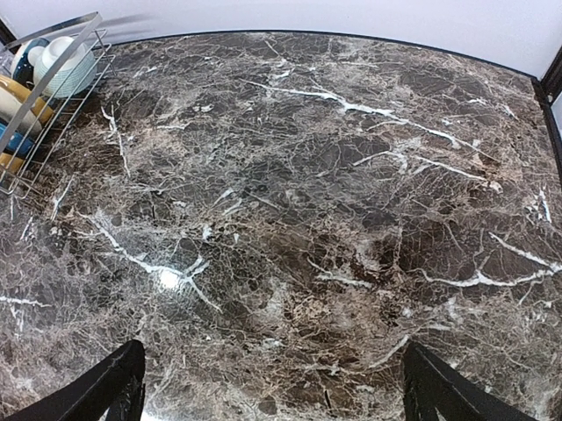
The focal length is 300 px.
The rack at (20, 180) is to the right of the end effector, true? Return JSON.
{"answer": false}
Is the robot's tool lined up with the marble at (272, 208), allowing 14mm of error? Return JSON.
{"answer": false}
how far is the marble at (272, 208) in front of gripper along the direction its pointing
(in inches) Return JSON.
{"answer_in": 7.8}
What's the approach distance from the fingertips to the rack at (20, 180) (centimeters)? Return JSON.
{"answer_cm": 22.3}
